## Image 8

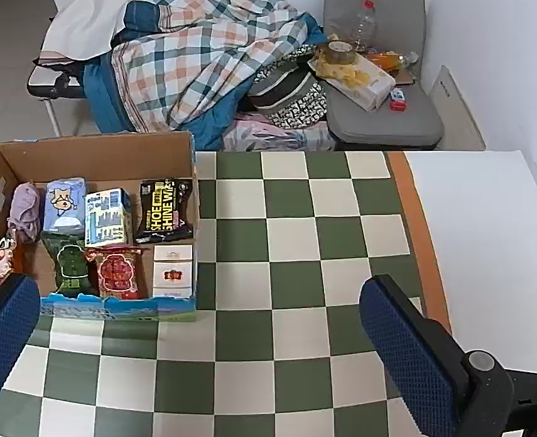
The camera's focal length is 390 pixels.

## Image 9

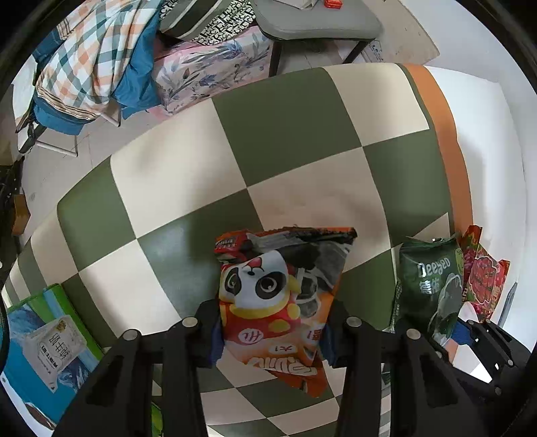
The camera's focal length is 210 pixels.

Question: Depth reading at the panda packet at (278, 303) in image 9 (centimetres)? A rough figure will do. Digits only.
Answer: 7

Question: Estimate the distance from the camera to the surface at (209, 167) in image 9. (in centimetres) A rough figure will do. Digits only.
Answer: 11

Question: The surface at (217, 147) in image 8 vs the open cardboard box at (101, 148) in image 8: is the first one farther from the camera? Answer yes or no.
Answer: yes

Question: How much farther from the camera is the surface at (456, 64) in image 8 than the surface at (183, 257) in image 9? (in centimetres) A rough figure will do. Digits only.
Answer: 98

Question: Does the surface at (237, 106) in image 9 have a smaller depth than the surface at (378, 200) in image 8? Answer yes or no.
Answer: yes

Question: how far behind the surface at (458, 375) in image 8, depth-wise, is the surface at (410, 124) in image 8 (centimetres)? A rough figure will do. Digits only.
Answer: 110

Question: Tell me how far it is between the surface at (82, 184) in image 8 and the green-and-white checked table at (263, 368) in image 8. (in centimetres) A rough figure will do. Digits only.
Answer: 39

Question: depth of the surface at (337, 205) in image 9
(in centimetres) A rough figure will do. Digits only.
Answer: 12

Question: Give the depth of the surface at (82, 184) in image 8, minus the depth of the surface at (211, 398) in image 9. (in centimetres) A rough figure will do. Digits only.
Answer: 42

